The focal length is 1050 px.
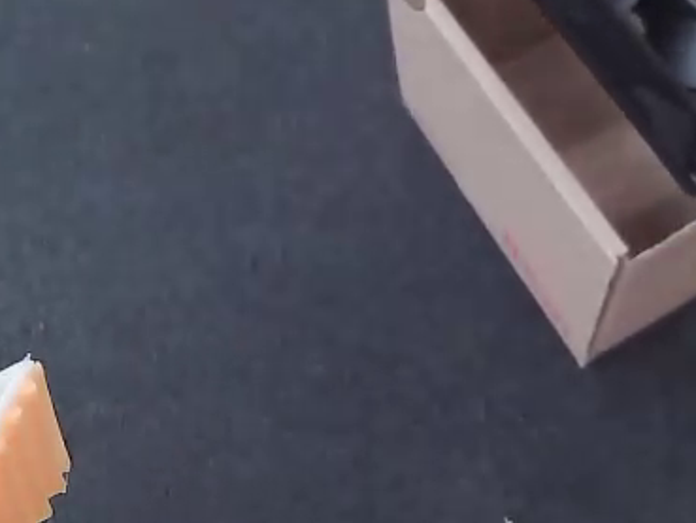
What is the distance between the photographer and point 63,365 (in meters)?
0.366

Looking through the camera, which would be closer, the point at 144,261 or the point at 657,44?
the point at 657,44

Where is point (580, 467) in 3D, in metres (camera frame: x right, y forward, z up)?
(0.076, 0.334, -0.069)

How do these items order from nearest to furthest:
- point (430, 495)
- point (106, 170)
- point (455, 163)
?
point (430, 495) < point (455, 163) < point (106, 170)

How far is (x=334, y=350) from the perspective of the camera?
14.14 inches

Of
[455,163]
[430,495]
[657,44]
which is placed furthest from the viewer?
[455,163]

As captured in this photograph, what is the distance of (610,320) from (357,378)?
0.092 m

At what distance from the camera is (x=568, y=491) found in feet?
1.086

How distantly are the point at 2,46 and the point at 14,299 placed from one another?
123 mm

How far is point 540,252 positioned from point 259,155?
0.401 ft

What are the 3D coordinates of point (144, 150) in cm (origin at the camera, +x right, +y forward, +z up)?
(-8.1, 39.9, 4.3)

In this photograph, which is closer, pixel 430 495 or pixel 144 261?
pixel 430 495

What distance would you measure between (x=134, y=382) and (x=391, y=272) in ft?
0.329

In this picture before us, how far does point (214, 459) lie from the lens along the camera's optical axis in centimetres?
34.7

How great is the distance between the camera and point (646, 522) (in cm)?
32.4

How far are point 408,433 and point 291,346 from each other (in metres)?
0.051

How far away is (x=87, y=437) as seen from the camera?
0.354 meters

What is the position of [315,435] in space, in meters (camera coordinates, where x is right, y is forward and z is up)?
(-0.011, 0.348, -0.058)

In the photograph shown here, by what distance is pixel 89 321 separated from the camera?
37.2 cm

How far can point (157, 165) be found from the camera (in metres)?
0.396

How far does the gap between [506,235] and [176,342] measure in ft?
0.401

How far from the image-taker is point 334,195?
0.383 metres

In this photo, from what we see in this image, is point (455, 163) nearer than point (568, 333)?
No
